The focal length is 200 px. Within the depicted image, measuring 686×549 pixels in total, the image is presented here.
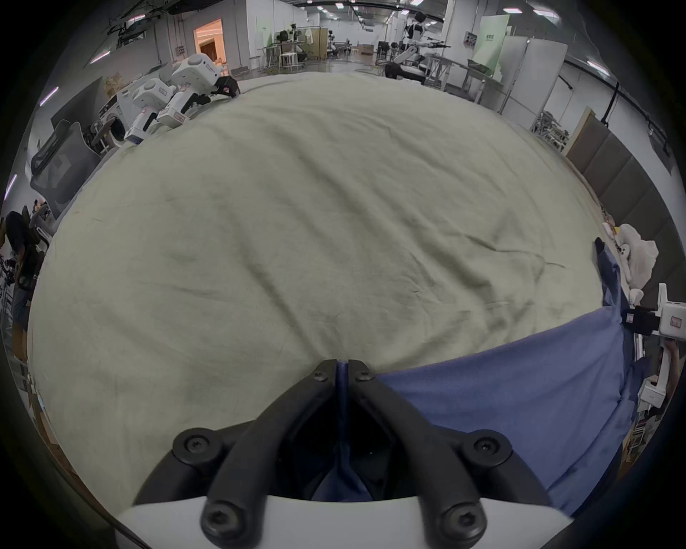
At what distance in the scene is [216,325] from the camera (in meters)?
0.10

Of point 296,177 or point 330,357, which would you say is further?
point 296,177

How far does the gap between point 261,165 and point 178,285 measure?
13.4 cm

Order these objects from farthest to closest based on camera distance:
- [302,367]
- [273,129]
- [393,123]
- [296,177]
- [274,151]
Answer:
[393,123] > [273,129] > [274,151] > [296,177] > [302,367]

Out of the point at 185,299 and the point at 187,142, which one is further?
the point at 187,142

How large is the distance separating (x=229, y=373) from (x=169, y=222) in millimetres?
148

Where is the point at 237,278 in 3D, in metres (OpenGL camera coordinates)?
(-0.066, -0.002, -0.116)

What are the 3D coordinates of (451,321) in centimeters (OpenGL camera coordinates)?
(6.6, -2.9, -11.2)

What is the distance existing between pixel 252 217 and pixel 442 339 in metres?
0.15

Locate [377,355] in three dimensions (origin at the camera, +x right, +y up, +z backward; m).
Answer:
(0.018, -0.042, -0.101)

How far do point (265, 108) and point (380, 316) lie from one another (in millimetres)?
388

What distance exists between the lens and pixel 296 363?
9.7 centimetres

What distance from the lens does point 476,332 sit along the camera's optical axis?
10.9 centimetres

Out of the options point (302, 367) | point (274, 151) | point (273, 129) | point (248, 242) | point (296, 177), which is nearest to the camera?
point (302, 367)

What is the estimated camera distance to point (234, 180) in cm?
16.0

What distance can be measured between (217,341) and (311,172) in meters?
0.15

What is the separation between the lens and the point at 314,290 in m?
0.12

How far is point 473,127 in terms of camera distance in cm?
29.4

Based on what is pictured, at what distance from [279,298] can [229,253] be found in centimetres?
5.1

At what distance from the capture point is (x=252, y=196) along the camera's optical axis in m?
0.15

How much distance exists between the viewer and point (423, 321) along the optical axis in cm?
11.2

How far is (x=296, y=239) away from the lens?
0.13 m
